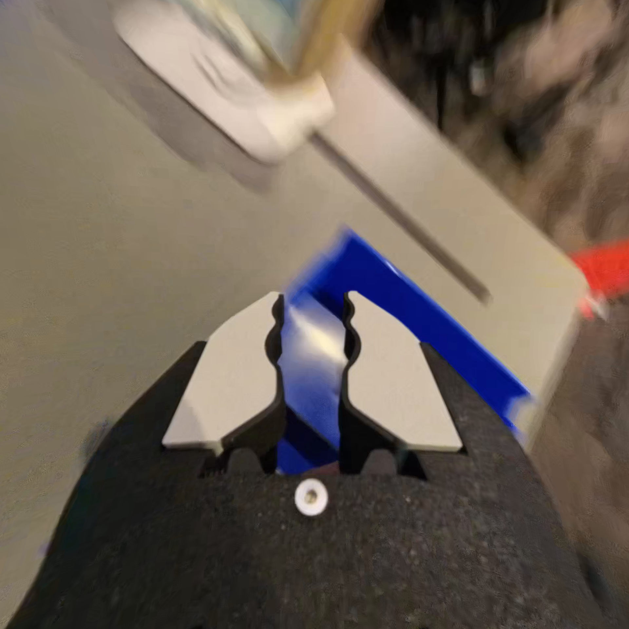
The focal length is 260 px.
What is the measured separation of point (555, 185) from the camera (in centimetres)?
158.0

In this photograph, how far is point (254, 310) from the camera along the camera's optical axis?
0.11 m

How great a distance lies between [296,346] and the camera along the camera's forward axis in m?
0.30

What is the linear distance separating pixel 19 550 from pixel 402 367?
1.110 feet

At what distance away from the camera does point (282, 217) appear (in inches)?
12.98

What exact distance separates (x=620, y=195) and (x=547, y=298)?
221.7cm

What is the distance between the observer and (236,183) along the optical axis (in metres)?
0.33

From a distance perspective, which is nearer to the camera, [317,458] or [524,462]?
[524,462]

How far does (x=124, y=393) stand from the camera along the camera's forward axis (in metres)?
0.25

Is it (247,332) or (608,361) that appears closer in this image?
(247,332)

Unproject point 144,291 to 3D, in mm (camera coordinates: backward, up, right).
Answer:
(-275, 24, -177)

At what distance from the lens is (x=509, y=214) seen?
16.55 inches

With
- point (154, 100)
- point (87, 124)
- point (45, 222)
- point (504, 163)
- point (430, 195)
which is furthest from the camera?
point (504, 163)

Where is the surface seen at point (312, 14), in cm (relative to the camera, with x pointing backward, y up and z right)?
(-18.8, 21.4, -0.2)

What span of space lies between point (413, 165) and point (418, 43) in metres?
1.67

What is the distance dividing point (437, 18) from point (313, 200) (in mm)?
1746

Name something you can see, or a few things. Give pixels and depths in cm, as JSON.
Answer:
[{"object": "blue bin", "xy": [391, 299], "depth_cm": 26.0}]

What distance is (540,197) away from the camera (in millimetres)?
1524
